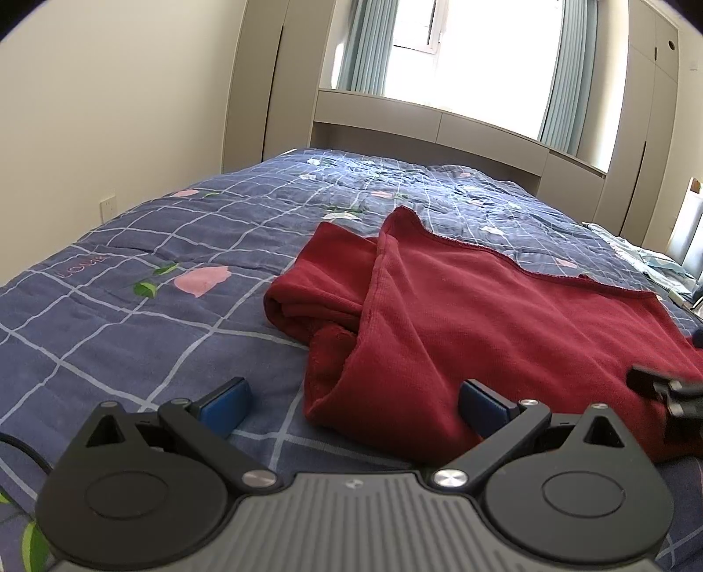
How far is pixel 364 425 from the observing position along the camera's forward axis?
0.123 meters

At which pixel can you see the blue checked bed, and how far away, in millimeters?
(131,330), 164 millimeters

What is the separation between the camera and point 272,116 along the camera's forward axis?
5.279 feet

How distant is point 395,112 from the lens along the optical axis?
1563 millimetres

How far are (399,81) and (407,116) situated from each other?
0.559m

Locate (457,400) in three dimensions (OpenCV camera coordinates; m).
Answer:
(0.048, 0.045, 0.144)

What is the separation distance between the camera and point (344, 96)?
154.1 cm

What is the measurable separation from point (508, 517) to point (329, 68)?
2.133 m

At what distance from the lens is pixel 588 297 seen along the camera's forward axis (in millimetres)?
296

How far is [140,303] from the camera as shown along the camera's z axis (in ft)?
0.621

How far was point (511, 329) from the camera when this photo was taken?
0.638 feet

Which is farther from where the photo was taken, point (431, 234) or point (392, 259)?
point (431, 234)

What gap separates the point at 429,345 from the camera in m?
0.176

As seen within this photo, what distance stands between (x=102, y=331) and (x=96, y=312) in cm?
2.7

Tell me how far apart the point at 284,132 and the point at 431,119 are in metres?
0.829

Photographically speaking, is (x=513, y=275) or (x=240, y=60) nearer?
(x=513, y=275)

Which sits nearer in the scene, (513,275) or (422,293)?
(422,293)

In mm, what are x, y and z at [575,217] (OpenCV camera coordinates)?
(1402, -557, 1674)
